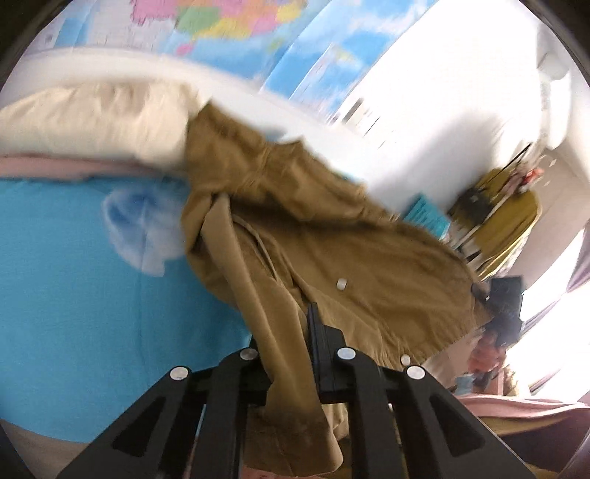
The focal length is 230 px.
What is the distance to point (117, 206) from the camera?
0.684 feet

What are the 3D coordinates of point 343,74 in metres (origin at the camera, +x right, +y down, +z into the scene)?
(0.119, -0.454, 0.439)

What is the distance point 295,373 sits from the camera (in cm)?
7.1

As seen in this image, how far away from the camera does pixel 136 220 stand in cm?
21.7

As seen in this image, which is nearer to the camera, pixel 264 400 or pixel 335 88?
pixel 264 400

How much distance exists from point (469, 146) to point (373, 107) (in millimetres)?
662

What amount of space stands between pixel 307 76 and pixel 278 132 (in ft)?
0.571

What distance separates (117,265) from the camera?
0.582 ft

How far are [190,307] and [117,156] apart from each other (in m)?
0.205

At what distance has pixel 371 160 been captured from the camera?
2.358 ft

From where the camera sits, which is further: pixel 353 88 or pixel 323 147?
pixel 323 147

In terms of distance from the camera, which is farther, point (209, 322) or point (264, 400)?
point (209, 322)

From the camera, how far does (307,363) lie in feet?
0.248

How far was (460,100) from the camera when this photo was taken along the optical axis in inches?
21.67

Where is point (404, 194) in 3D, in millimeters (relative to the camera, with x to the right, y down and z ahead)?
(492, -267, 935)

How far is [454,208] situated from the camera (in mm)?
1181

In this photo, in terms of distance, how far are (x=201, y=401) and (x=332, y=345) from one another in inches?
2.16
